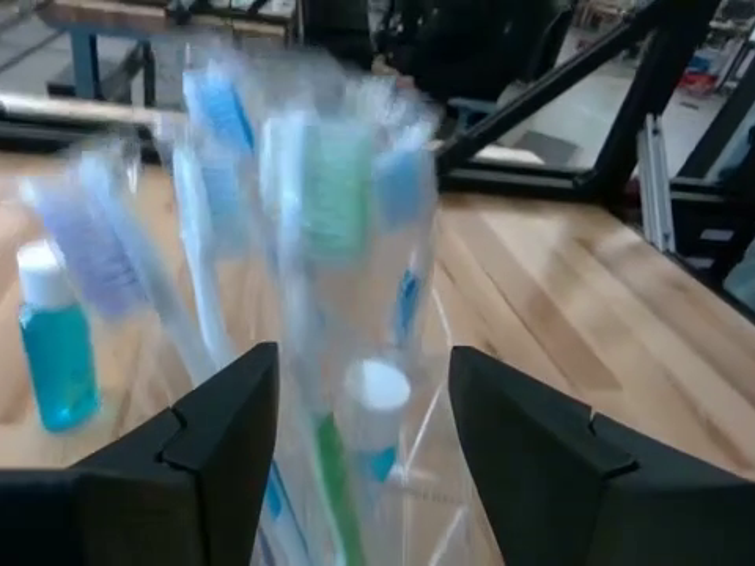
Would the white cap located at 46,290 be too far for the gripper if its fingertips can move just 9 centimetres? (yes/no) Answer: Yes.
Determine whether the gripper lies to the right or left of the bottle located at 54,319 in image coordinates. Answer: Right.
